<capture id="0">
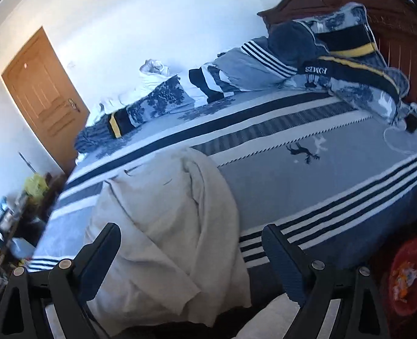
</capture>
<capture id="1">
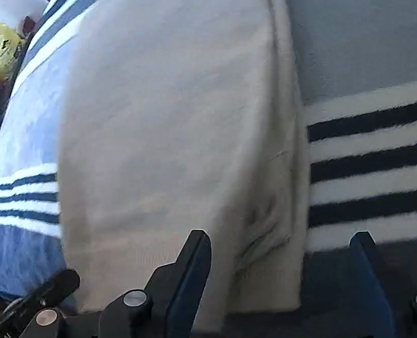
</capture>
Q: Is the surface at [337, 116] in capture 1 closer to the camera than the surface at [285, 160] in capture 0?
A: yes
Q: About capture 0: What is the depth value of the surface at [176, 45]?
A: 164.2 cm
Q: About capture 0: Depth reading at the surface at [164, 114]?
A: 109.6 cm
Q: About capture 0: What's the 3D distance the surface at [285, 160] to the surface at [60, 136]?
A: 268.7 cm
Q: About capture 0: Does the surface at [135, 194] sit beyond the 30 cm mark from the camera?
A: yes
